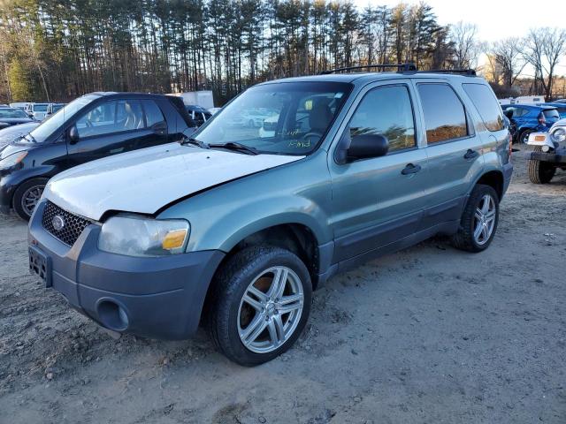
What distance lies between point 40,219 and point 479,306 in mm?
3419

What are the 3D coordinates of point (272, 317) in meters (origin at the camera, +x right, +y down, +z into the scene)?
(-0.07, 0.68, 2.82)

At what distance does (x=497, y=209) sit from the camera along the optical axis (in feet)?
16.3

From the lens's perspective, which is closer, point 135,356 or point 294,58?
point 135,356

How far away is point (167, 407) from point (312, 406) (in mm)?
806

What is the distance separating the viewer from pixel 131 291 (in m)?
2.26

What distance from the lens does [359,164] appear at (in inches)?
127

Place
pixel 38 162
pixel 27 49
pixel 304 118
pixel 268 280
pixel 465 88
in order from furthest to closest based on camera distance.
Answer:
pixel 27 49
pixel 38 162
pixel 465 88
pixel 304 118
pixel 268 280

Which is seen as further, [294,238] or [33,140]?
[33,140]

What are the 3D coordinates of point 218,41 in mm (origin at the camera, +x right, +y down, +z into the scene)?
(-8223, -21946, 56406)

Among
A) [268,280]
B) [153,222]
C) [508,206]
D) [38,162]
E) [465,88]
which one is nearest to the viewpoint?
[153,222]

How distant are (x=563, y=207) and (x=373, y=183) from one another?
5.28m

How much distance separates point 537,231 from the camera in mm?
5695

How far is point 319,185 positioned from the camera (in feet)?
9.71

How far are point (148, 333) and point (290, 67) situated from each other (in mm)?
60599

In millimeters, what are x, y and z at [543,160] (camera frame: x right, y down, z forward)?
(4941, -981, 8344)

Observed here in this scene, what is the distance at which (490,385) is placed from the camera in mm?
2617

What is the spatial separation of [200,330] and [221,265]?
0.83 metres

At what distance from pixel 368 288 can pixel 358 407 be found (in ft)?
5.36

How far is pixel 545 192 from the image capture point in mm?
8281

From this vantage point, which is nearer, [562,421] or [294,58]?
[562,421]

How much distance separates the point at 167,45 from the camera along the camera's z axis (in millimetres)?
55281

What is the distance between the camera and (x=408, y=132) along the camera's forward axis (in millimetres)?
3723
